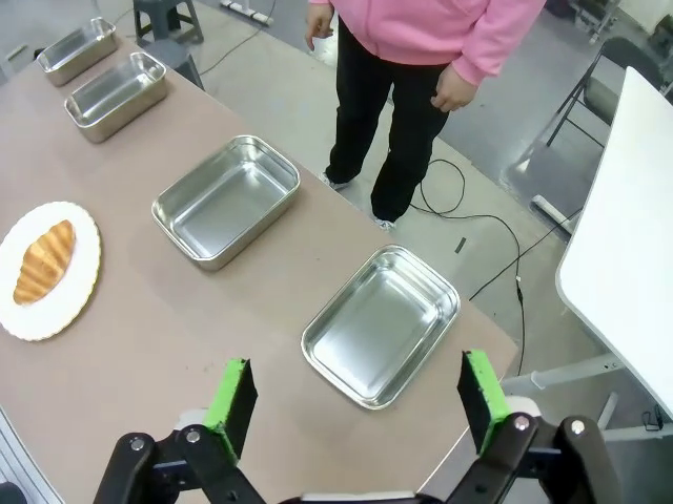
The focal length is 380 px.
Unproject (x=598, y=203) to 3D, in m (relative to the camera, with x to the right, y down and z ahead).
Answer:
(0.535, -0.116, 0.642)

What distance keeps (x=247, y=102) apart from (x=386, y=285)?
1.669 meters

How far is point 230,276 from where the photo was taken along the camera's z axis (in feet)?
1.617

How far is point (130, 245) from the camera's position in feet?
1.617

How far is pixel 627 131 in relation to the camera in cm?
78.5

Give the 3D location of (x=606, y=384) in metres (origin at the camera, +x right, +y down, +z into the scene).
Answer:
(1.253, 0.584, 1.388)

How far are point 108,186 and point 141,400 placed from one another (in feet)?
1.112

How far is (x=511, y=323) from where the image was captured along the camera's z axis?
1481mm

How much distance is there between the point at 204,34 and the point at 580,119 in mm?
2623

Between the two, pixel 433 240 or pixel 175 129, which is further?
pixel 433 240

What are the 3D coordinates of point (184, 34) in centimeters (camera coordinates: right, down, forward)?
(-99.0, -146.5, 202.0)

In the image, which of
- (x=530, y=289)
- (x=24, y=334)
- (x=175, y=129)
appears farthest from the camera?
(x=530, y=289)

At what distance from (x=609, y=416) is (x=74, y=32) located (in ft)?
7.581

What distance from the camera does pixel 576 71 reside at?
8.036ft

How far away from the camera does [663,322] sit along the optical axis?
0.559 metres

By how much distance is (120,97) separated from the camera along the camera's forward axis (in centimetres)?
60.3

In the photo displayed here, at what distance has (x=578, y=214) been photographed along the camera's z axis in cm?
173.5

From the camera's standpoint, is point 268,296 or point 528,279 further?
point 528,279

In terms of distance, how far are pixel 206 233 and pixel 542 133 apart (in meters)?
2.204

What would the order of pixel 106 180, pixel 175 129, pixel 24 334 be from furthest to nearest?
pixel 175 129, pixel 106 180, pixel 24 334

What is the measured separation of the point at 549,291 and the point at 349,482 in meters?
1.517

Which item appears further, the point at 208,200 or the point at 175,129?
the point at 175,129

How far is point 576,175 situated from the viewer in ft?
6.273
